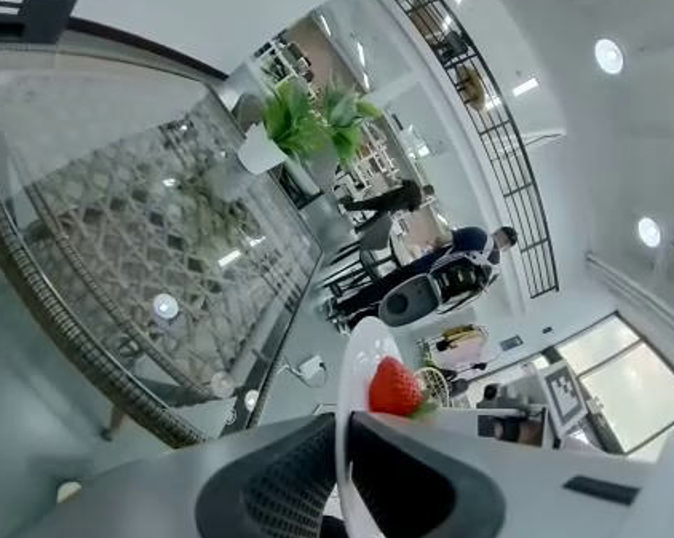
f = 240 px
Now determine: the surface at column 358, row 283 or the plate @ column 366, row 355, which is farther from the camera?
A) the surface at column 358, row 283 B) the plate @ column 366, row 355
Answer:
A) the surface at column 358, row 283
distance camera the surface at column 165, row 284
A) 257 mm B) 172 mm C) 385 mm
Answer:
A) 257 mm
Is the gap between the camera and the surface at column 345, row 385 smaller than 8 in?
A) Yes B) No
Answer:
A) Yes
